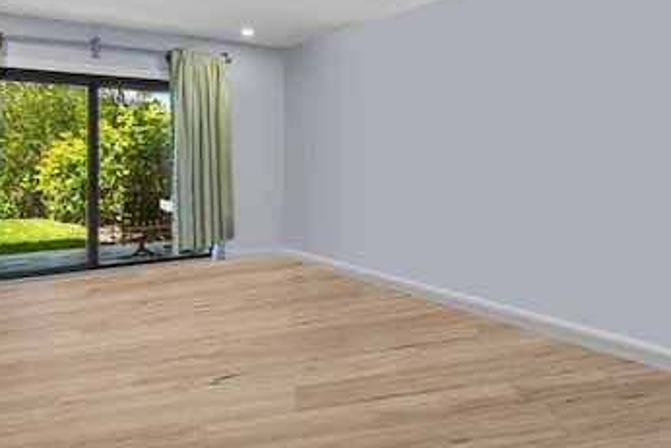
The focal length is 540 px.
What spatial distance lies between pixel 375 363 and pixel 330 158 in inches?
104

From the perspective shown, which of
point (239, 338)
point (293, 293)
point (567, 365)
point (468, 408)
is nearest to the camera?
point (468, 408)

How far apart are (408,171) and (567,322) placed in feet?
5.45

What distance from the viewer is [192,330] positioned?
3.31 metres

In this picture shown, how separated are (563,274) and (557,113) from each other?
3.09ft

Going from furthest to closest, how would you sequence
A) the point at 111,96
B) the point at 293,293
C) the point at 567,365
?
the point at 111,96, the point at 293,293, the point at 567,365

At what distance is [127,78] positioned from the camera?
192 inches

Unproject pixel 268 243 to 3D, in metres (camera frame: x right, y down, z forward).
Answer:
(-0.65, 0.16, 5.71)

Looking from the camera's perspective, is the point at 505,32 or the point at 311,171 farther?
the point at 311,171

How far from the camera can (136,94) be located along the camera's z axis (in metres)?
5.03

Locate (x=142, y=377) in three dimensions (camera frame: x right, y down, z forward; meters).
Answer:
(-0.84, 0.66, 2.65)

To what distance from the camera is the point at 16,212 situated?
4.74 metres

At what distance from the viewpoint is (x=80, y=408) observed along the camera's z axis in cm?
236

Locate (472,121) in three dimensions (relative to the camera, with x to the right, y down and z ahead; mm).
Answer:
(943, -711, 3562)

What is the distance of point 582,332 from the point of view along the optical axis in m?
2.92

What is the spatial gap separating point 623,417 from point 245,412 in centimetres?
143

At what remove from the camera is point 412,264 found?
419 cm

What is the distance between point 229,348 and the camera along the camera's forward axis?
9.80ft

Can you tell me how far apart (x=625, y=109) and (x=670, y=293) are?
37.8 inches

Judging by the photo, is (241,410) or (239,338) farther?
(239,338)

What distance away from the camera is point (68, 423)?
223 cm

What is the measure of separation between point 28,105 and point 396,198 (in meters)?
3.10

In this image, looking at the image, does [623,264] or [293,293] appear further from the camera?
[293,293]
